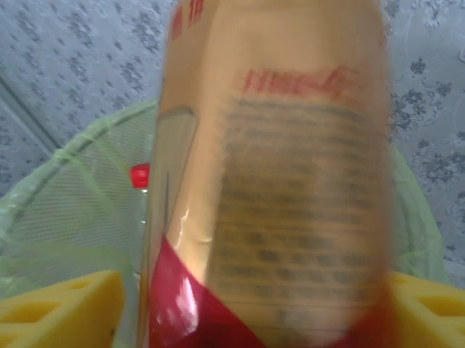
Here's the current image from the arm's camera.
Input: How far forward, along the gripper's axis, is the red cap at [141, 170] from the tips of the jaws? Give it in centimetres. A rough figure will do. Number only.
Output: 17
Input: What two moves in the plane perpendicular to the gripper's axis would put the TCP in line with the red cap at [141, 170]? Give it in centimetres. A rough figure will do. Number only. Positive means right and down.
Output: [-8, 4]
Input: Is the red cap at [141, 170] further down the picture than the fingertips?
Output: no
